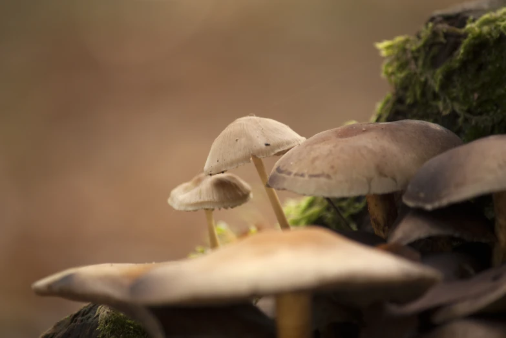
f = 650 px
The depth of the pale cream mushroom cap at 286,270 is 0.094 m.
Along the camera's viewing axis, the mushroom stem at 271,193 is 0.164 m out.
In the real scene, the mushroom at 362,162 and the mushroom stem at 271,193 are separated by 0.041 m, point to point.
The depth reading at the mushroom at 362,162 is 0.127 m.
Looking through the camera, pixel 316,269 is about 0.094 m away.
